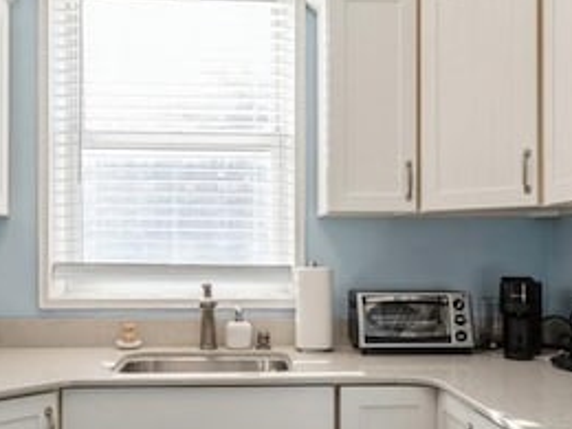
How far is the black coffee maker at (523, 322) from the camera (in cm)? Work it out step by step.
Endpoints: (520, 275), (520, 360)
Real size ≈ 29.8 cm
Size in the image = 360 - 275 = 85 px
Focal length ≈ 680 px
Depth = focal length · real size / size in the image = 680 · 29.8 / 85 = 238.4 cm
